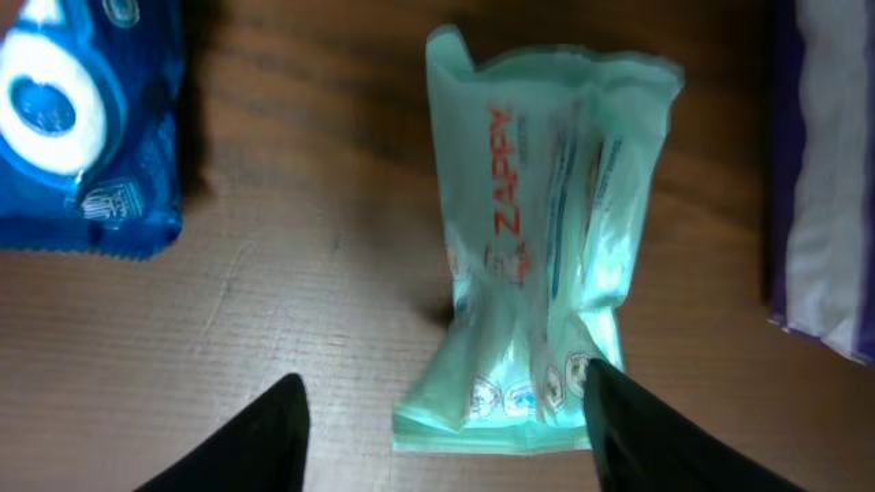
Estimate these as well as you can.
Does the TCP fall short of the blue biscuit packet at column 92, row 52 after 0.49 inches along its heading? Yes
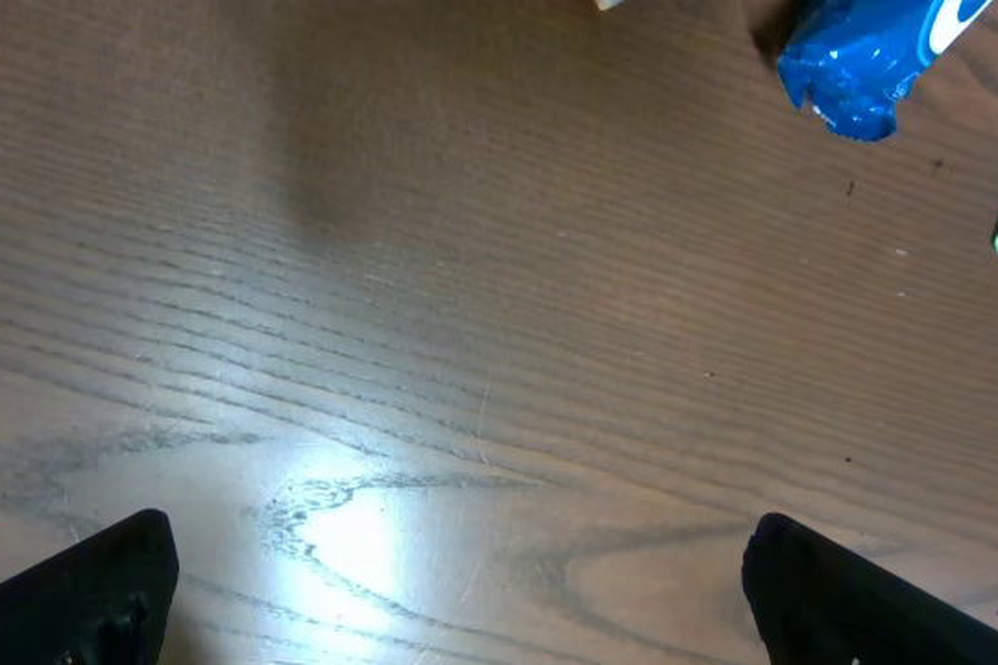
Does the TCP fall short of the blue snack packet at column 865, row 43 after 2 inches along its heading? Yes
